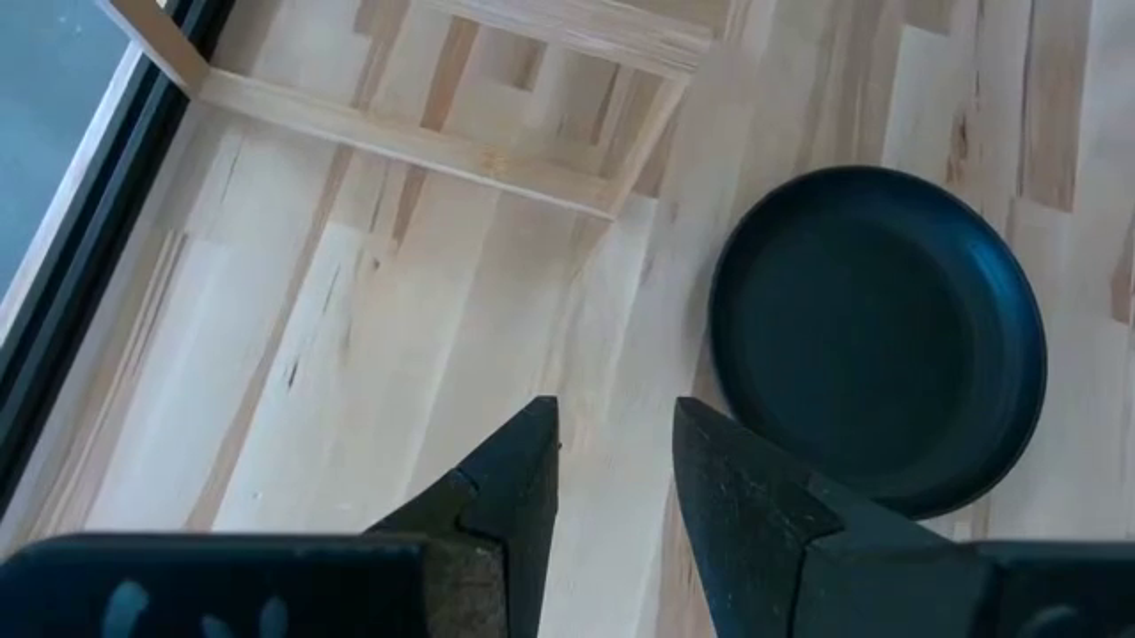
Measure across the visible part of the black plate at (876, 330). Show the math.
Actual size ≈ 19.8 cm
Opposite edges: (731, 237), (1034, 424)
Size in the image = √((1034 - 731)² + (424 - 237)²) = 356 px
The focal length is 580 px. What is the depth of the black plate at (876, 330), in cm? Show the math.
Depth = focal length × actual size / size in the image = 580 × 19.8 / 356 = 32.3 cm
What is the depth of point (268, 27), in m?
0.337
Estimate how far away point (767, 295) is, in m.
0.330
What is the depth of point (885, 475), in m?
0.312
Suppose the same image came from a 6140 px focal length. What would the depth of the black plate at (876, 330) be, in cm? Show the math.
Depth = focal length × actual size / size in the image = 6140 × 19.8 / 356 = 341.5 cm
